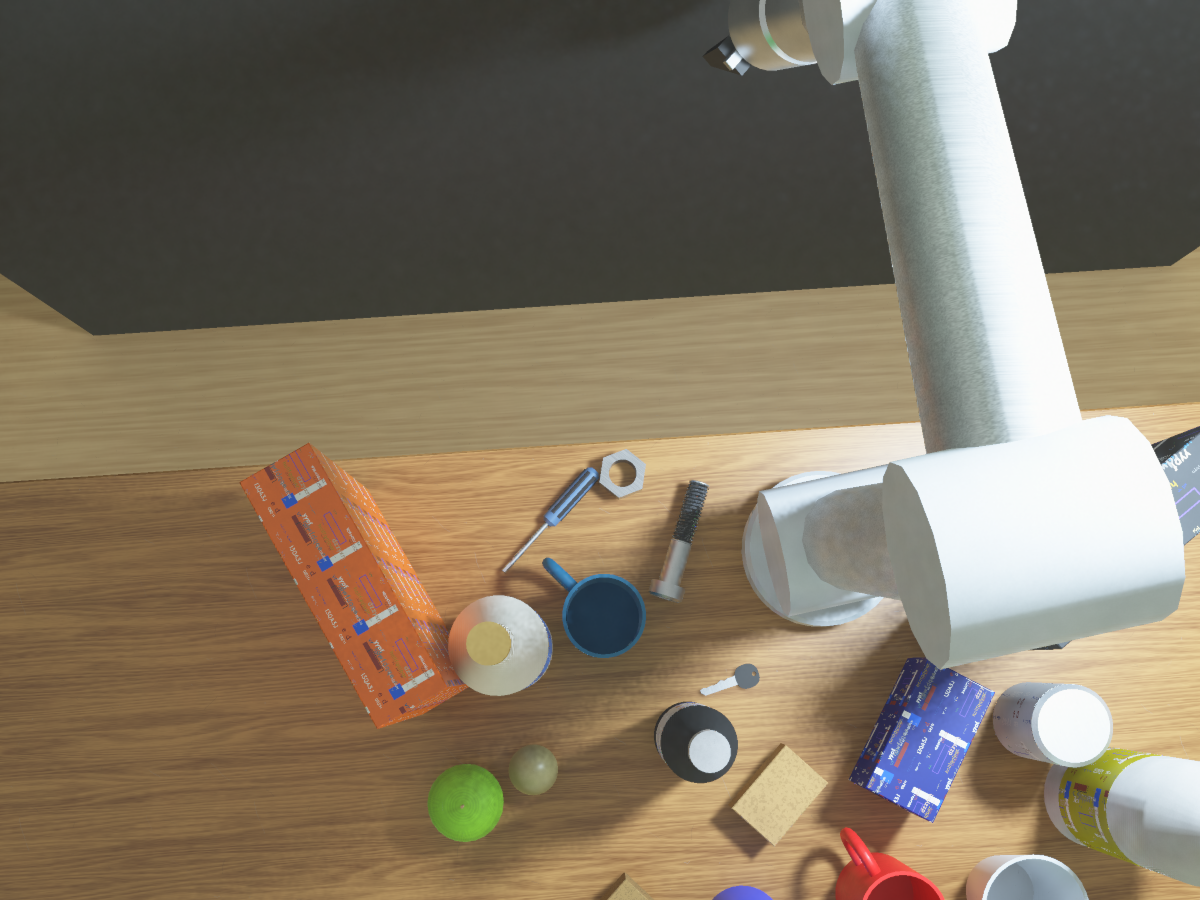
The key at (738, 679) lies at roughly 129 centimetres from the camera.
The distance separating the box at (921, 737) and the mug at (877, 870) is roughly 11 centimetres.
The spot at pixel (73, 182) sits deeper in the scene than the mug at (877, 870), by 41 centimetres.
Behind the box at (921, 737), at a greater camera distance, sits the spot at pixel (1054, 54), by 22 centimetres.
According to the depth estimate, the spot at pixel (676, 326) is 229 centimetres from the camera.
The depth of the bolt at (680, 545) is 129 centimetres.
